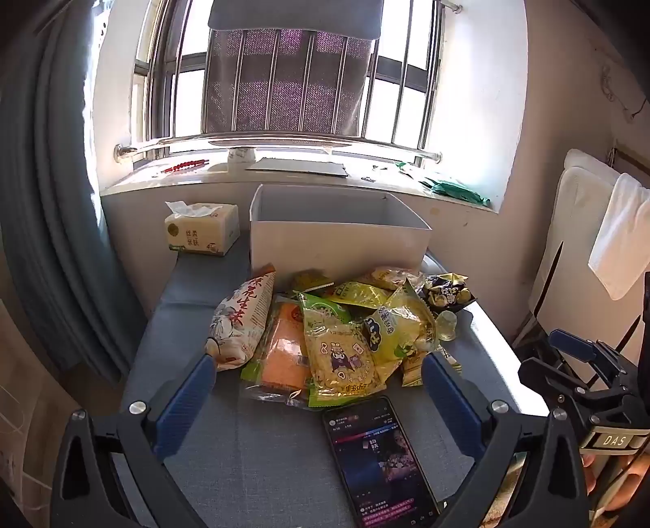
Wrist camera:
In camera coordinates, pixel (283, 140) has a depth of 844 mm.
In camera coordinates, pixel (341, 414) has a depth of 227 mm.
In camera coordinates, pixel (172, 136) has a depth of 742 mm.
In camera coordinates, pixel (319, 409) has a depth of 228 mm.
In camera coordinates, pixel (364, 352) has a depth of 260 mm.
